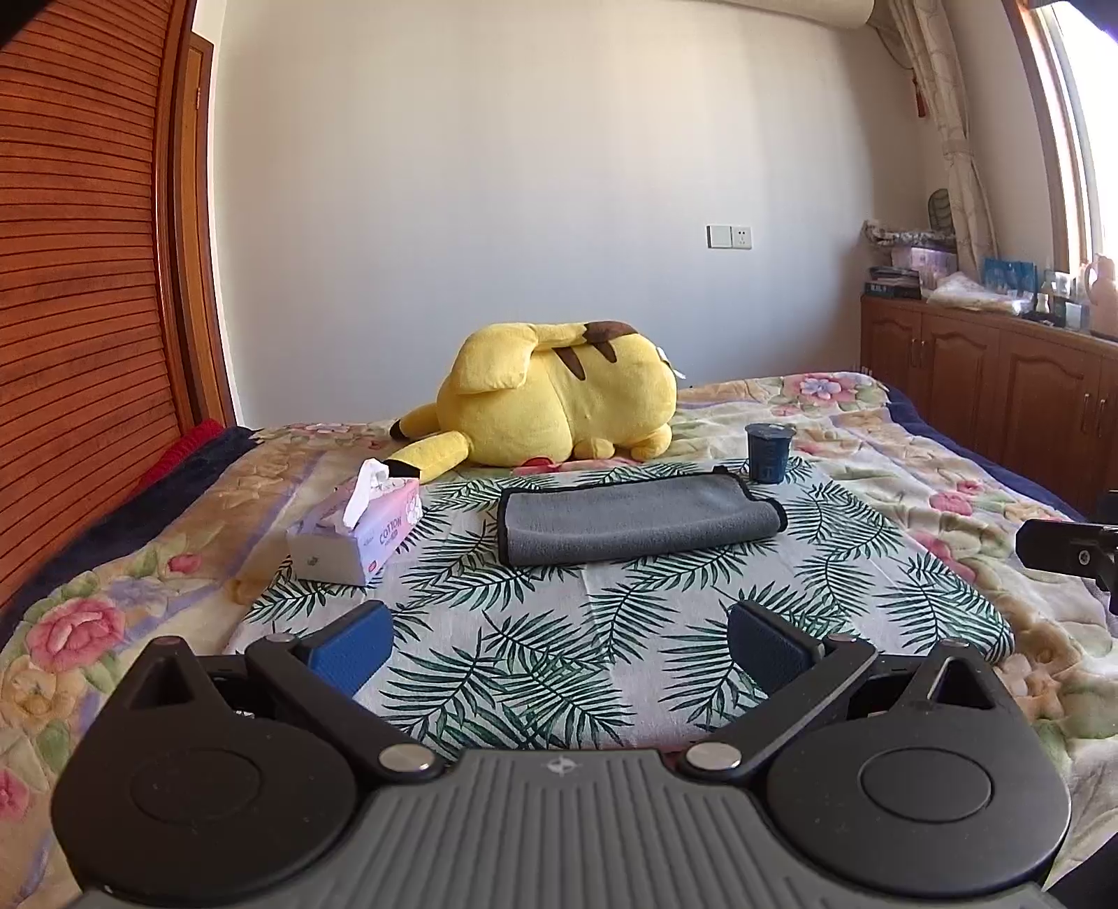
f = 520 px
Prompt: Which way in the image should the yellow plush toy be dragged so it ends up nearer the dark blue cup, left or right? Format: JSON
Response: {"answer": "right"}

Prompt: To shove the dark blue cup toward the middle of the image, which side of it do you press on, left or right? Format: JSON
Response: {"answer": "right"}

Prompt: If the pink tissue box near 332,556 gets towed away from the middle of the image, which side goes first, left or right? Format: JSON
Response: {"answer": "left"}

